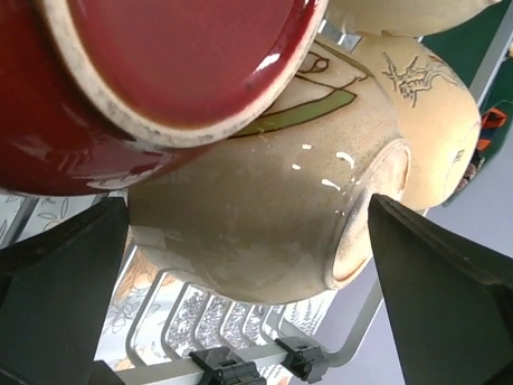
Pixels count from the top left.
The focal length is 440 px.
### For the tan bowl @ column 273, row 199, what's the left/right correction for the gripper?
Right 8 mm

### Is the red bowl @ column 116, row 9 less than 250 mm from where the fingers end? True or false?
True

